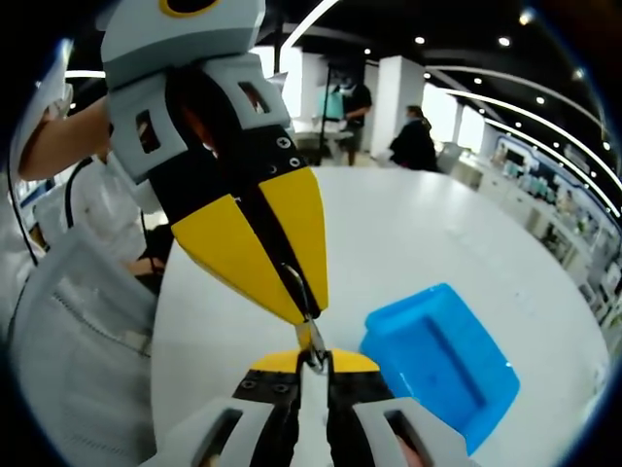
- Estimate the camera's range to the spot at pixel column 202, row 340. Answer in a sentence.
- Relative to the camera, the spot at pixel column 202, row 340 sits at a depth of 7.5 inches.
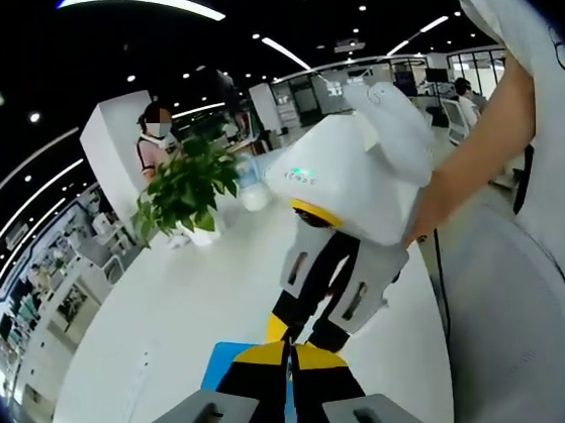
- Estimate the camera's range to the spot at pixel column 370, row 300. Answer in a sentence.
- Relative to the camera, the spot at pixel column 370, row 300 sits at a depth of 4.8 inches.
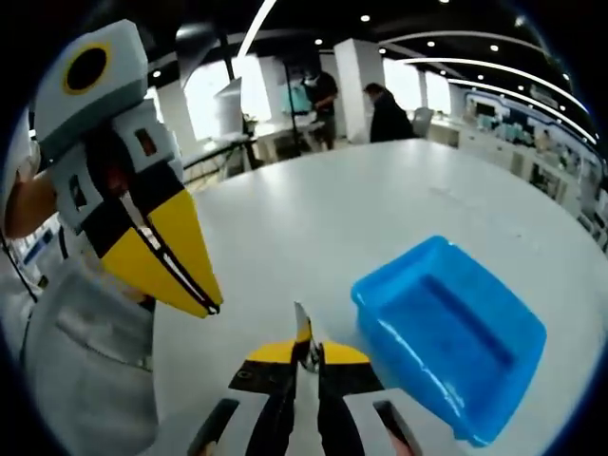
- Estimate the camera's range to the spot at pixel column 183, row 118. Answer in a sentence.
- Relative to the camera, the spot at pixel column 183, row 118 sits at a depth of 108.1 inches.
